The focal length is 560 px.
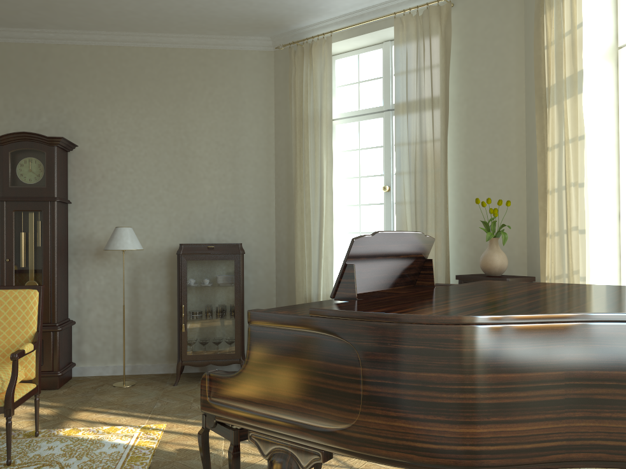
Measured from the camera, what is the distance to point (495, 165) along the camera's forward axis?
4690 millimetres

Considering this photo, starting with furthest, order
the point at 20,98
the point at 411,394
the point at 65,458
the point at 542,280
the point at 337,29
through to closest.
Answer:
the point at 20,98, the point at 337,29, the point at 542,280, the point at 65,458, the point at 411,394

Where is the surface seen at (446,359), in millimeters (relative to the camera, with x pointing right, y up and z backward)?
(379, -355, -1601)

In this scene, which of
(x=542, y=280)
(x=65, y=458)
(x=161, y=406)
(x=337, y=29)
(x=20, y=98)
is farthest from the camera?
(x=20, y=98)

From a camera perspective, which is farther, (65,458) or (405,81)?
(405,81)

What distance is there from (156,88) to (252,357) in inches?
188

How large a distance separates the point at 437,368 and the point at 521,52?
12.2ft

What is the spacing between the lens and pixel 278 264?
20.2 ft

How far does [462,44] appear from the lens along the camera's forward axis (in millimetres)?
4875

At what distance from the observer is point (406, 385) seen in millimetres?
1632

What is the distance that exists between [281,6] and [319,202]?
187 centimetres

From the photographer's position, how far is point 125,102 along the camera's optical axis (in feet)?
19.7

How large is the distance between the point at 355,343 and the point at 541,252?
8.81ft

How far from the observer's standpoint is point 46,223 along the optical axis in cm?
541

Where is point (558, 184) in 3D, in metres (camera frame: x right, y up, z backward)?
(1.62, 0.33, -3.74)

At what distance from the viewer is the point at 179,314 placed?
18.1ft

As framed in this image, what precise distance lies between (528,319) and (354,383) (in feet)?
1.78

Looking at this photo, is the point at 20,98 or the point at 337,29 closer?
the point at 337,29

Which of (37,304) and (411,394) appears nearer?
(411,394)

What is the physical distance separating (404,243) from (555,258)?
68.1 inches

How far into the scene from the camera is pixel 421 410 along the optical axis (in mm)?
1618

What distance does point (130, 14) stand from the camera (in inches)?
215

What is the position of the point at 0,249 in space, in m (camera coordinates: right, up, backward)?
(-2.97, -0.14, -5.36)
